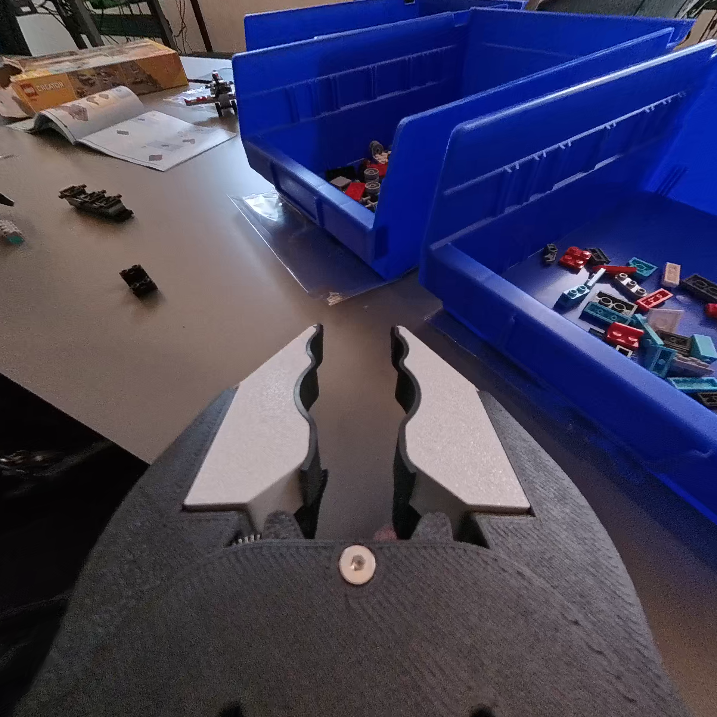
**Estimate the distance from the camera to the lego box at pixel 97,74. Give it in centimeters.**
51.4 cm

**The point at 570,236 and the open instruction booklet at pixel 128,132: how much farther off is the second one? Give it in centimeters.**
18.1 cm

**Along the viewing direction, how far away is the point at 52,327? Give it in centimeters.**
21.7 cm

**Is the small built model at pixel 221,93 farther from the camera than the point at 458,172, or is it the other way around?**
the small built model at pixel 221,93

